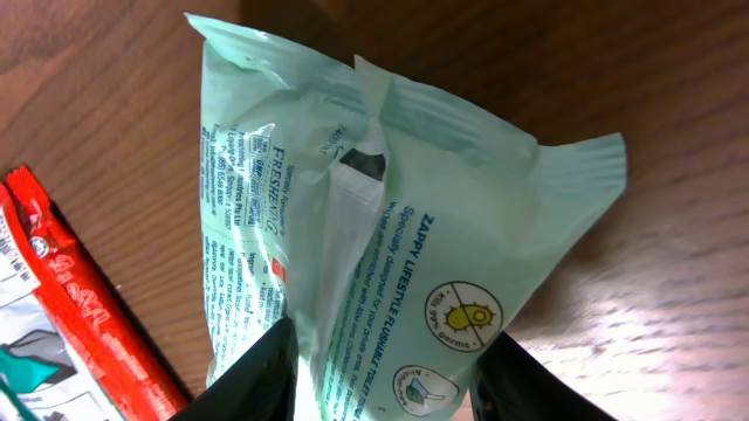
the slim red packet approach depth from the gripper tips	4.0 centimeters
the slim red packet offset left or right of the fingertips	11.0 centimeters left
